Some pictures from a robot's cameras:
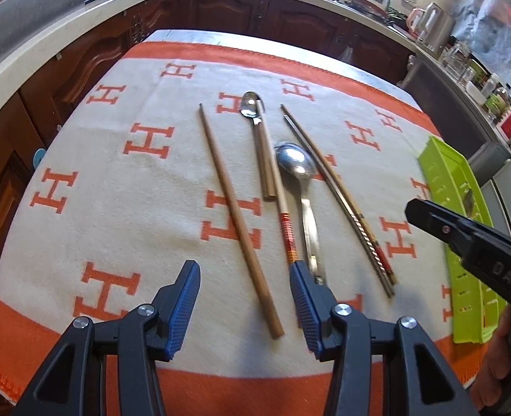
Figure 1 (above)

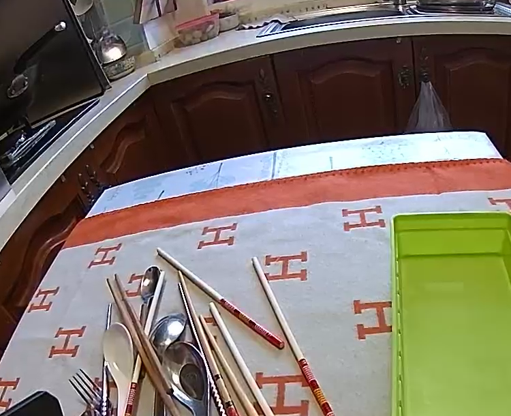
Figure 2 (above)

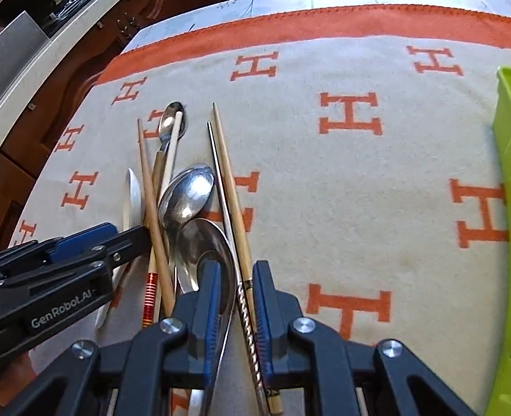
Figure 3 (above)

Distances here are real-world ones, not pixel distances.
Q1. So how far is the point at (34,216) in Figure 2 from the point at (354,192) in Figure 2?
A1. around 21.1 inches

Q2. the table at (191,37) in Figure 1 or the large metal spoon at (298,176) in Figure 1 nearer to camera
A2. the large metal spoon

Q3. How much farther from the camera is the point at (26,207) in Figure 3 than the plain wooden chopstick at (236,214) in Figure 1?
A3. 4.4 inches

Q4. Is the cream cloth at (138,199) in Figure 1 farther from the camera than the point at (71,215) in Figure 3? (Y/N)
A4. N

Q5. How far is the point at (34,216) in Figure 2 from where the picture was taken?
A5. around 26.1 inches

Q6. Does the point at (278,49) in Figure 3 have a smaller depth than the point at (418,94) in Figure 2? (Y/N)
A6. Y

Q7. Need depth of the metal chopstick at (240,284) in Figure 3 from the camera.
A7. around 6.3 inches

